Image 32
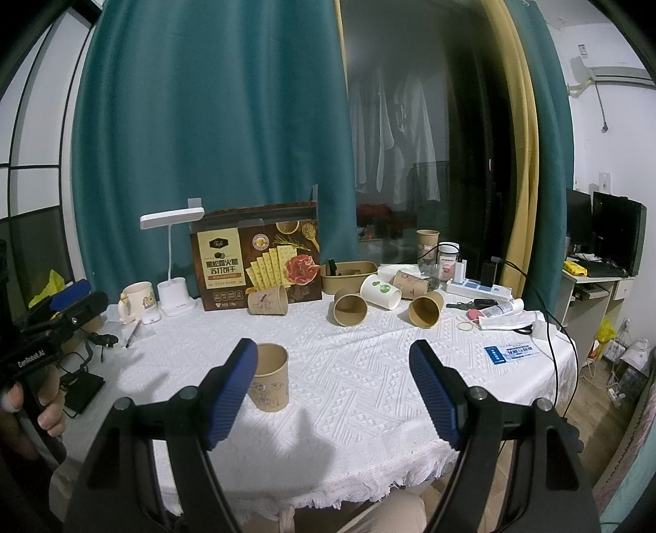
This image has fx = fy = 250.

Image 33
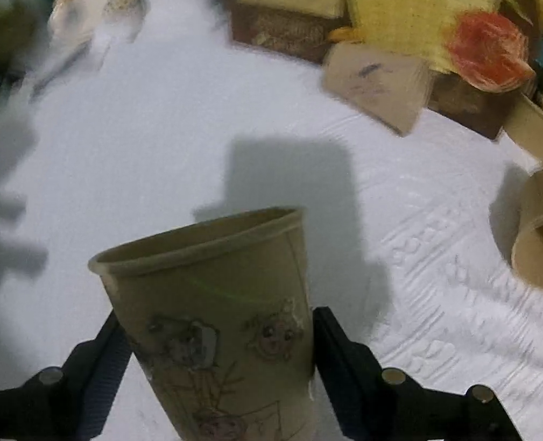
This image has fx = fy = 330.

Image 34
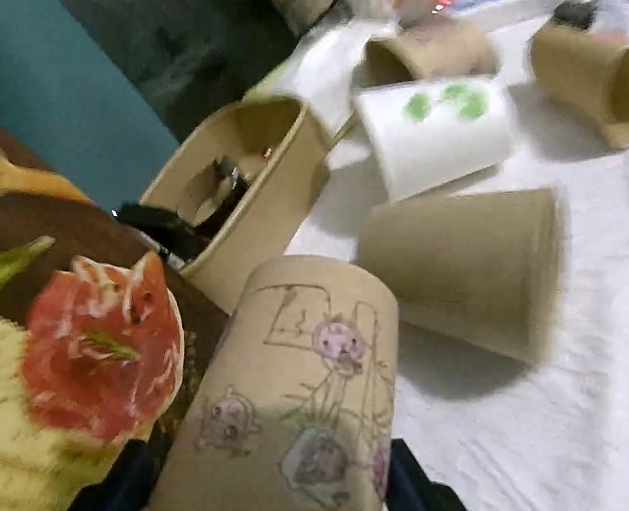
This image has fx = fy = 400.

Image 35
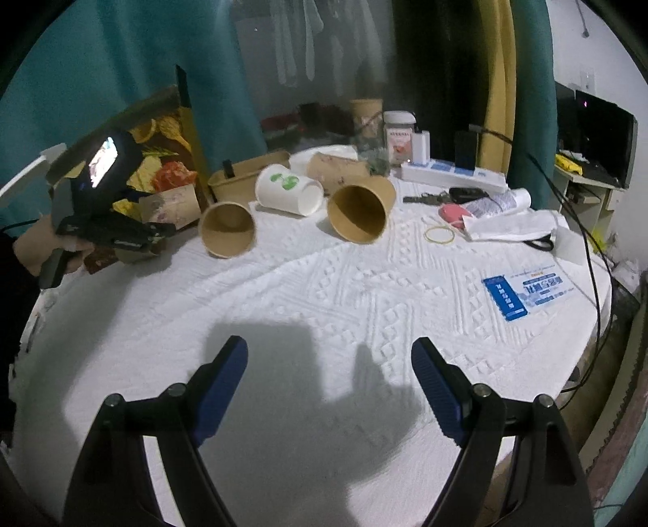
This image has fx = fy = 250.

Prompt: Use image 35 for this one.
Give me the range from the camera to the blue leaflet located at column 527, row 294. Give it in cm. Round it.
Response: Its depth is about 18 centimetres.

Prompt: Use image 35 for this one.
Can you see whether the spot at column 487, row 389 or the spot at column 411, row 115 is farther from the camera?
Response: I'd go with the spot at column 411, row 115.

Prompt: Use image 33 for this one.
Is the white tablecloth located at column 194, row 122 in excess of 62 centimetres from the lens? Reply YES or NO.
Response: NO

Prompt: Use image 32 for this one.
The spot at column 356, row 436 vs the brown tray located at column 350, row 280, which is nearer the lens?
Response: The spot at column 356, row 436 sits closer.

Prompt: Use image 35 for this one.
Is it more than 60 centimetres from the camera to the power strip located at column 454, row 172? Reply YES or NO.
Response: NO

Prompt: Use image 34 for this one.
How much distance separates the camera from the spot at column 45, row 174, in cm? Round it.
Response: The spot at column 45, row 174 sits about 14 centimetres away.

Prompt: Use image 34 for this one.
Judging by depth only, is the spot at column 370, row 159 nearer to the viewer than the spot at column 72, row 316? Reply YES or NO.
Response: NO

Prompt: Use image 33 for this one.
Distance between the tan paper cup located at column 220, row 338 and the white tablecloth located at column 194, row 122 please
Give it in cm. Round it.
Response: approx 23 centimetres

